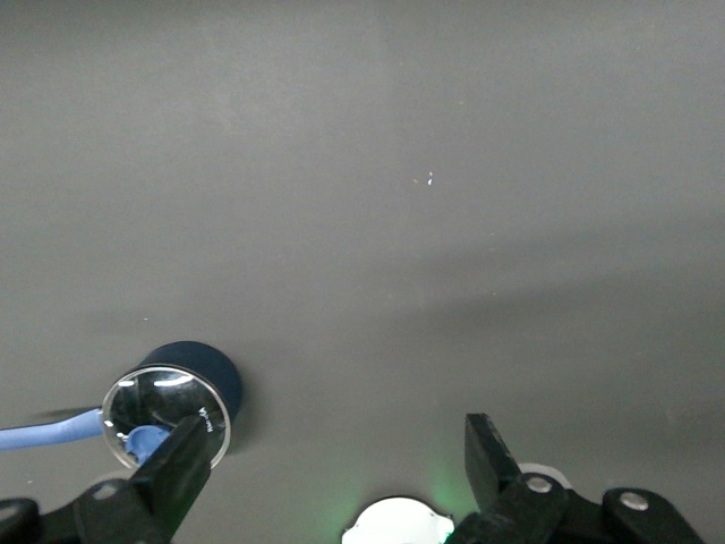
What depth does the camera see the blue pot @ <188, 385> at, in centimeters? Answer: The blue pot @ <188, 385> sits about 59.3 centimeters away.
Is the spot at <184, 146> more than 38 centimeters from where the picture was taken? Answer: yes
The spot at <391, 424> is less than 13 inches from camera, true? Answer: no
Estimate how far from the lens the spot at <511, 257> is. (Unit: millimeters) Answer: Around 608 millimeters.
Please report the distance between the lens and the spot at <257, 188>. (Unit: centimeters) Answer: About 58.2 centimeters from the camera.
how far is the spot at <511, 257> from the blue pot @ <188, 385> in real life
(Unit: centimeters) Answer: It comes to 47.6 centimeters.
